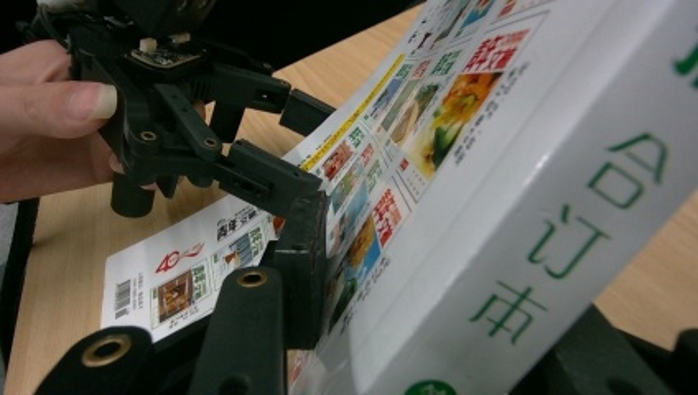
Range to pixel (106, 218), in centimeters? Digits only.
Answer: 26.5
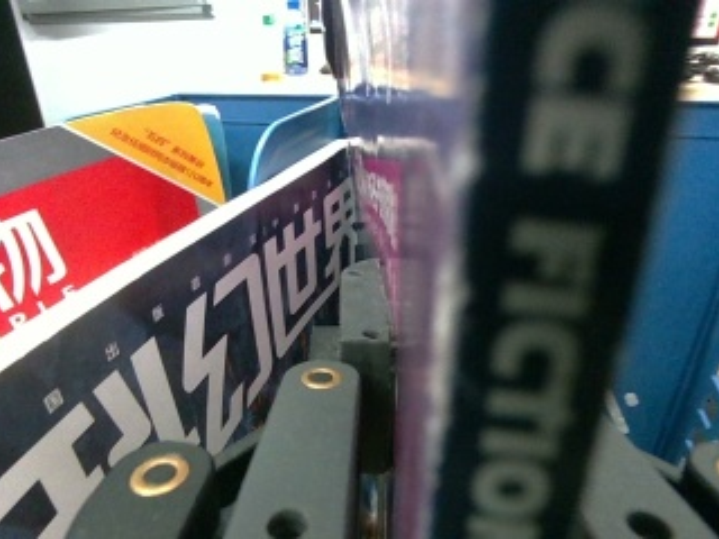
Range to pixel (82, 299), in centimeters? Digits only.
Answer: 8.1
